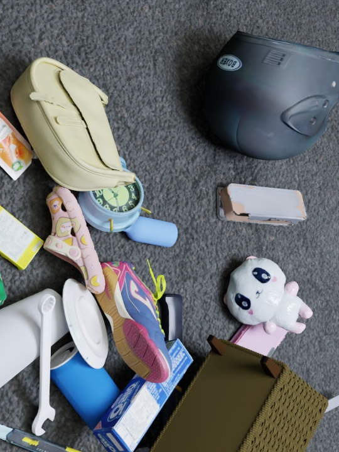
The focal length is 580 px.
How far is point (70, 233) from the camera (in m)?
0.938
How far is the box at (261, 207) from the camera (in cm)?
124.3
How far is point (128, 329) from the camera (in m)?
0.942
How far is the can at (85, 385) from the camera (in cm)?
97.5
